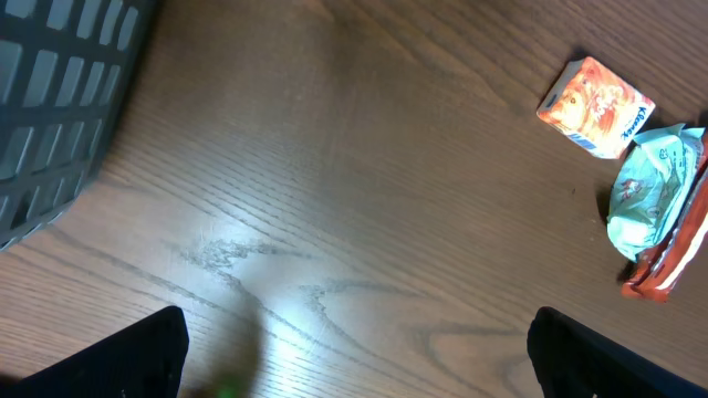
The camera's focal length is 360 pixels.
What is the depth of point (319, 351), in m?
0.340
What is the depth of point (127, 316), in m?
0.314
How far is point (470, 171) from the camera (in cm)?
31.5
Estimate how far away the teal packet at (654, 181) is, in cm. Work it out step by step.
Real size ≈ 12.2 cm
Endpoints: (622, 253), (680, 124)
Size in the image = √((680 - 622)² + (253 - 124)²) = 141 px
Depth = focal length × real size / size in the image = 360 × 12.2 / 141 = 31.1 cm
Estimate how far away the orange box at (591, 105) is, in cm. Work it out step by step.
Real size ≈ 7.4 cm
Endpoints: (557, 81), (633, 134)
Size in the image = √((633 - 557)² + (134 - 81)²) = 93 px
Depth = focal length × real size / size in the image = 360 × 7.4 / 93 = 28.6 cm
